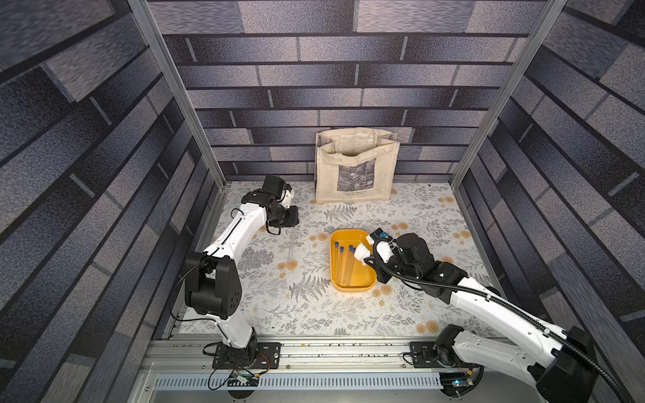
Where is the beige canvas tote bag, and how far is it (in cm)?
(351, 164), 94.9 cm
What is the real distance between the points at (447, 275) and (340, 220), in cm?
58.3
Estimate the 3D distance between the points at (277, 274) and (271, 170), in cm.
53.8
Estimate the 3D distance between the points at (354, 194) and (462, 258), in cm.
51.2
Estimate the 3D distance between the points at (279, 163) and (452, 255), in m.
0.86
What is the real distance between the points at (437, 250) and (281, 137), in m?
0.82
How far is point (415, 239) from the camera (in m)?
0.60
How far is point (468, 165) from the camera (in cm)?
116.0
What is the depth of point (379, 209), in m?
1.13
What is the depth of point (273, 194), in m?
0.70
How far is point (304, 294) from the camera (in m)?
0.88
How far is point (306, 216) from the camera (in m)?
1.10
